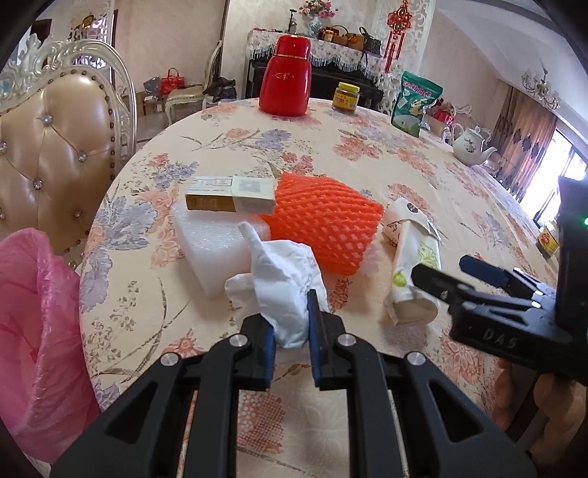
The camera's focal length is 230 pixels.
Does the point at 162,226 lie beyond 50 cm of the camera? Format: JSON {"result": false}
Distance of the point at 312,143 relative to the point at 178,63? [cm] Format: JSON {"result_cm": 375.6}
is the point at 345,159 more distant from the lens than the point at 403,335
Format: JSON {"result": true}
Report the depth difference of the point at 323,106 with respect to the point at 307,58. [cm] Format: JSON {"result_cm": 26.9}
